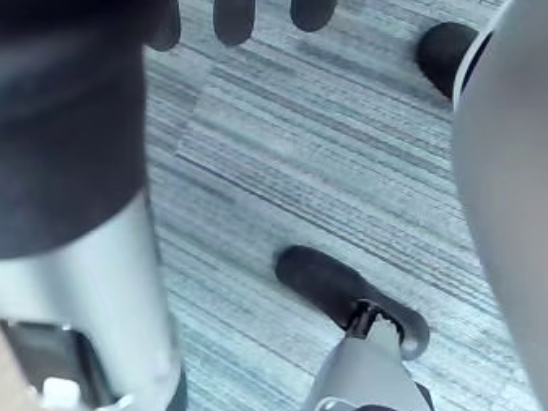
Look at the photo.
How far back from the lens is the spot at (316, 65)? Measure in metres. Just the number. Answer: 0.599
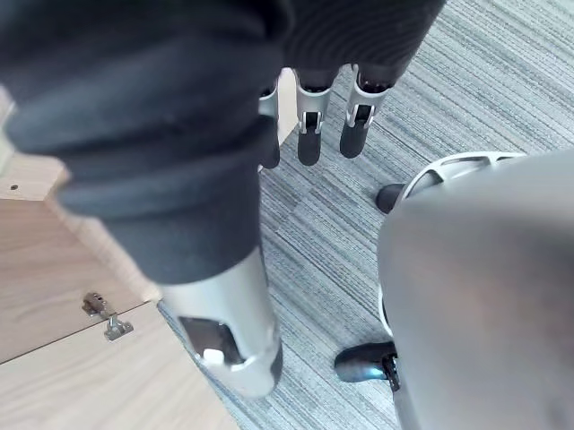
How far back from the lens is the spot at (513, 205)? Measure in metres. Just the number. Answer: 0.136
